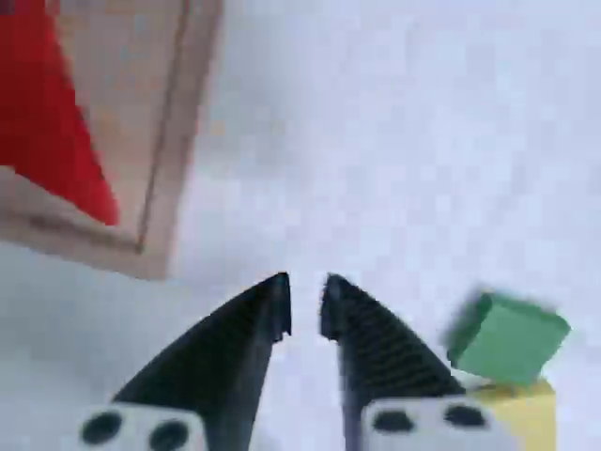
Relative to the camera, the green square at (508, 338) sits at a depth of 17.2 cm.
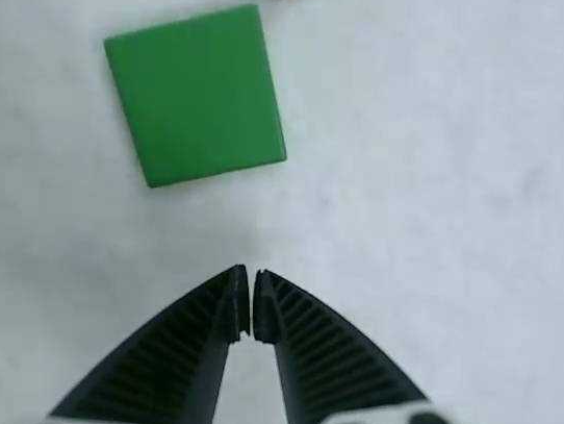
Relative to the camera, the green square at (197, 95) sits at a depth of 10.9 cm.
